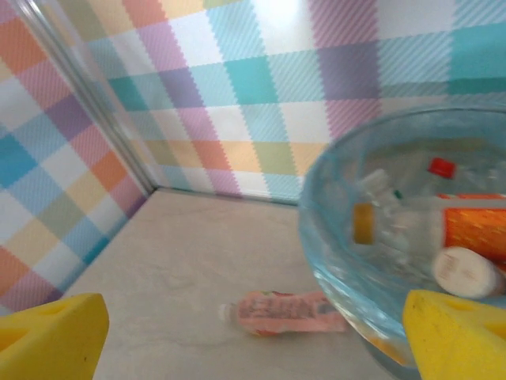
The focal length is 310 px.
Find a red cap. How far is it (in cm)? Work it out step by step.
Location: (441, 167)
Opposite edges: (430, 163), (453, 172)
Span in the image = √((453 - 430)² + (172 - 163)²) = 25 px
Actual span ≈ 2.9 cm
Distance from the camera = focal length × actual span / span in the image = 310 × 2.9 / 25 = 36.0 cm
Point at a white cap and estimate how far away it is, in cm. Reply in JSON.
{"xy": [467, 274], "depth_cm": 20.0}
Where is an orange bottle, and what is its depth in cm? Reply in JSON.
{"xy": [474, 226], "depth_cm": 25.0}
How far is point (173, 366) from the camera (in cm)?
52.7
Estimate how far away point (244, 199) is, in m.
0.815
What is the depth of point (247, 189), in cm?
79.2
